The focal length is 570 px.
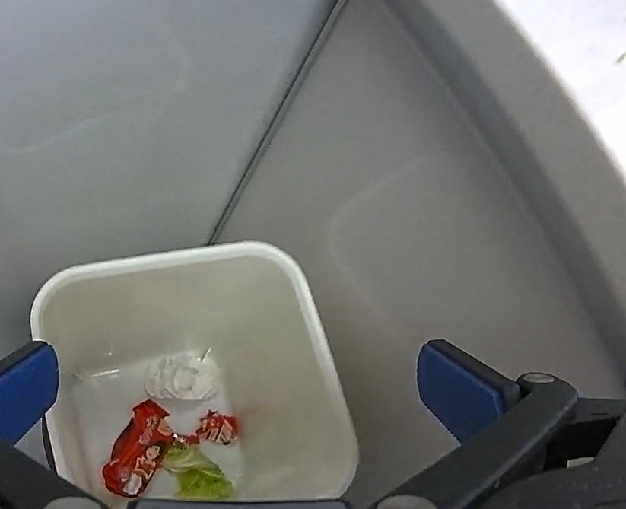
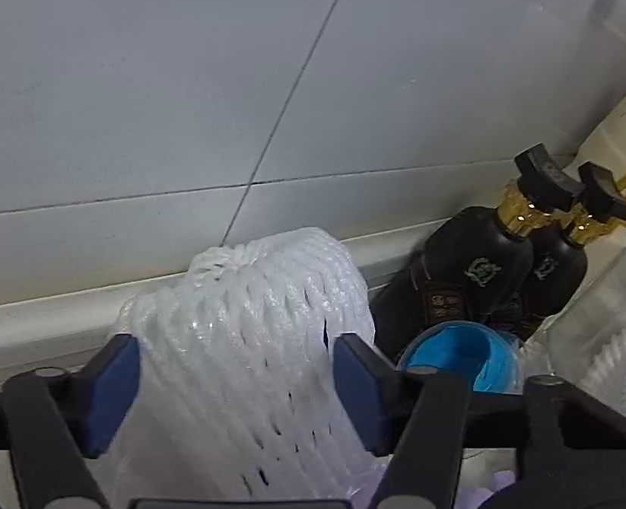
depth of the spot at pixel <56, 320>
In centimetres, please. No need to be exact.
20
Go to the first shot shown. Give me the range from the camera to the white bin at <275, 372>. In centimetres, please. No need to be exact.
49
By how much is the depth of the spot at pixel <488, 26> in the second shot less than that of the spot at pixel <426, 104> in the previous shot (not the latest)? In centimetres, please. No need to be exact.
8
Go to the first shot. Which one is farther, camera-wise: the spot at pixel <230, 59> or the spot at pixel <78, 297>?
spot at pixel <78, 297>
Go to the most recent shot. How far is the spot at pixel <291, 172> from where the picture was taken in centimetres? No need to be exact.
23
